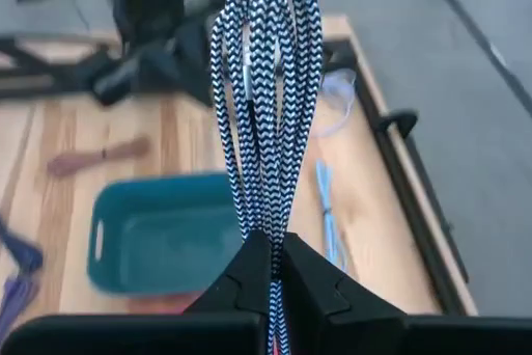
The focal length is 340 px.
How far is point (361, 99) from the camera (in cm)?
59.1
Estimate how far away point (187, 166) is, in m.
0.53
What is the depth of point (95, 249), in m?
0.40
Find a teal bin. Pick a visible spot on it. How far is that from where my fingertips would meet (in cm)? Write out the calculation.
Where the fingertips would meet: pixel (275, 244), depth: about 10.9 cm
Teal bin: pixel (164, 244), depth: about 46.4 cm
Ahead = object depth - fingertip depth = 46.4 - 10.9 = 35.5 cm
Right of the fingertips: about -11.7 cm
Down from the fingertips: about 6.0 cm
Straight-line distance = sqrt(ahead^2 + right^2 + down^2) = sqrt(35.5^2 + (-11.7)^2 + 6.0^2) = 37.9 cm
